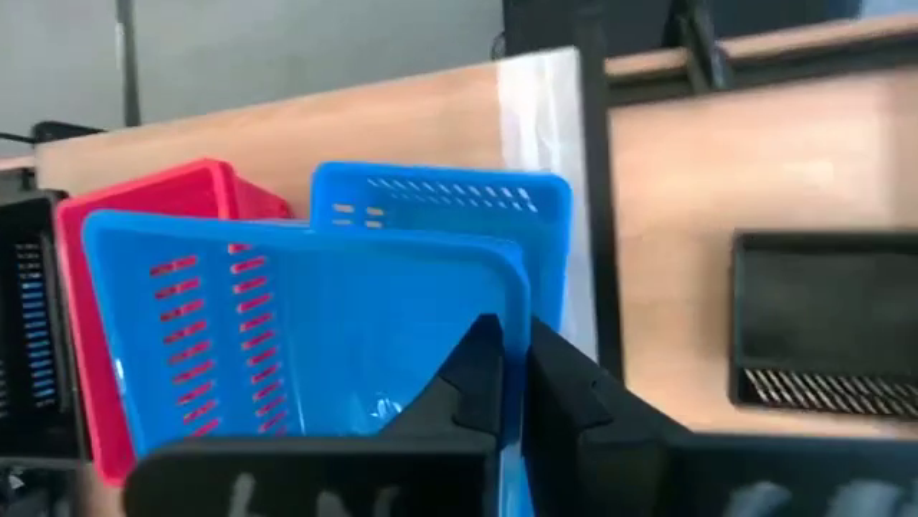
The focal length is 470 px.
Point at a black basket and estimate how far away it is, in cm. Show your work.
Location: (824, 352)
Opposite edges: (824, 233), (824, 411)
Apparent size = 411 - 233 = 178 px
True size: about 11.8 cm
Depth = focal length * true size / apparent size = 470 * 11.8 / 178 = 31.2 cm
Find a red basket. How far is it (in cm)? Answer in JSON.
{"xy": [198, 188], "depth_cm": 22.4}
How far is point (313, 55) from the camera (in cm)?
125.8
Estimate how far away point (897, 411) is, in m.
0.294
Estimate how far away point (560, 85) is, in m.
0.224
